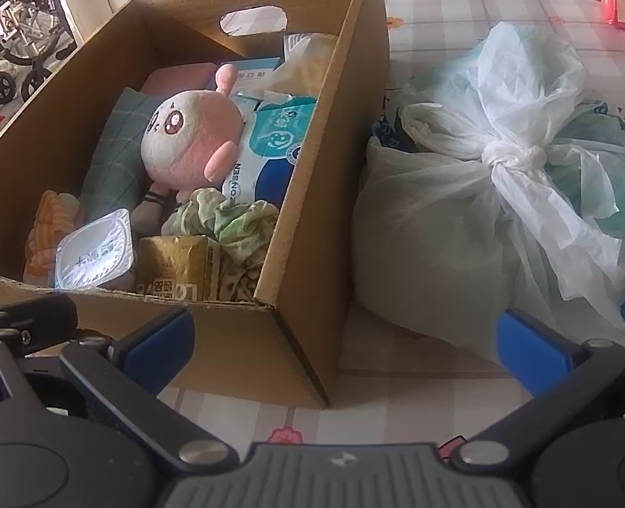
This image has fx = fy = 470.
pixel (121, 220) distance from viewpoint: 30.1 centimetres
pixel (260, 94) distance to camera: 40.7 centimetres
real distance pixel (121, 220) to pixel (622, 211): 30.5 centimetres
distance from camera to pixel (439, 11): 53.3 centimetres
